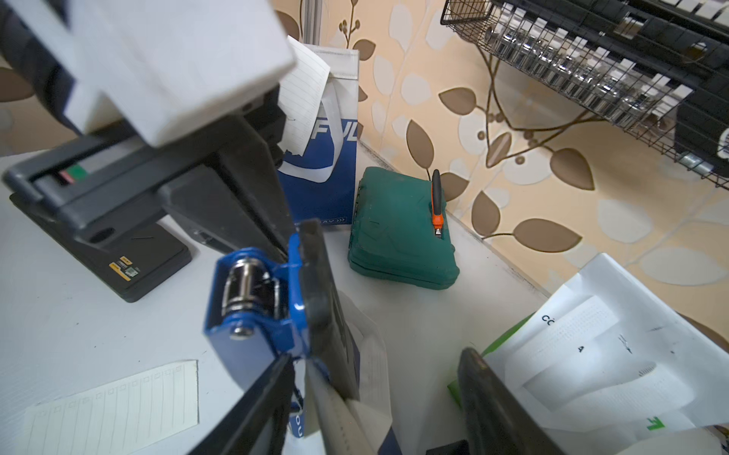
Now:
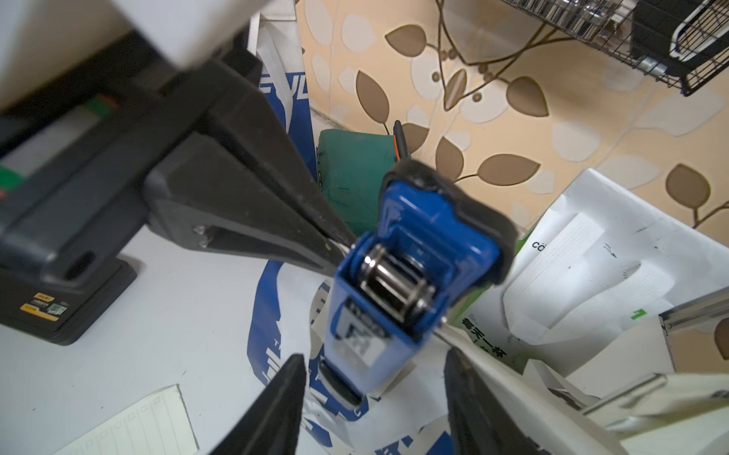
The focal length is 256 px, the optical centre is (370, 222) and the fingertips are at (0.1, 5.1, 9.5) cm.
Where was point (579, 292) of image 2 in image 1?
[588, 381]
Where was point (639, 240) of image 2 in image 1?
[654, 340]
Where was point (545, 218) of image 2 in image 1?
[558, 293]
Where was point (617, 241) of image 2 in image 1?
[632, 335]
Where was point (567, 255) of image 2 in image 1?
[575, 336]
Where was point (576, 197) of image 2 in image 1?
[591, 279]
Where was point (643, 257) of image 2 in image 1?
[658, 359]
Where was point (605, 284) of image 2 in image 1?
[618, 380]
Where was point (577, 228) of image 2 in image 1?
[589, 311]
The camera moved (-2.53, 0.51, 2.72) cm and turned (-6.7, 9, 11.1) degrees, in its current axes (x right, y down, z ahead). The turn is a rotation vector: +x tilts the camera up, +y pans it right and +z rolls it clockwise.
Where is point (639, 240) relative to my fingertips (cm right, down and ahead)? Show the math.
Same point in image 1: (654, 340)
Lens distortion: small
Corrected for the turn = (654, 340) rotated by (6.7, -9, -11.1) degrees = (582, 249)
Parallax in x = 582 − 639 = -57 px
Pixels from centre = 582 − 370 = 212 px
Depth = (focal length × move right − pixels from centre × move ahead) ÷ parallax = (256 × (-2.53) − 212 × 2.72) ÷ (-57) = (-647.68 − 576.64) ÷ (-57) = -1224.32 ÷ (-57) = 21.5 cm
Right of the camera ≈ 22.7 cm
Down from the camera ≈ 1.4 cm
From the fingertips = (right, down, depth) − fingertips = (22.7, 1.4, 21.5) − (0.1, 5.1, 9.5) = (22.6, -3.7, 12.0) cm
Would the fingertips close on that exact spot? no
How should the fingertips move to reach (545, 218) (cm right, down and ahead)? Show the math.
Same point in image 1: (558, 293)
Lens distortion: small
Corrected for the turn = (558, 293) rotated by (6.7, -9, -11.1) degrees = (506, 227)
Parallax in x = 506 − 545 = -39 px
Pixels from centre = 506 − 370 = 136 px
Depth = (focal length × move right − pixels from centre × move ahead) ÷ parallax = (256 × (-2.53) − 136 × 2.72) ÷ (-39) = (-647.68 − 369.92) ÷ (-39) = -1017.6 ÷ (-39) = 26.1 cm
Right of the camera = (x − centre x) × depth ÷ focal length = (545 − 370) × 26.1 ÷ 256 = 17.8 cm
Down from the camera = (y − centre y) × depth ÷ focal length = (218 − 222) × 26.1 ÷ 256 = -0.4 cm
From the fingertips = (right, down, depth) − fingertips = (17.8, -0.4, 26.1) − (0.1, 5.1, 9.5) = (17.7, -5.5, 16.6) cm
Would the fingertips close on that exact spot? no
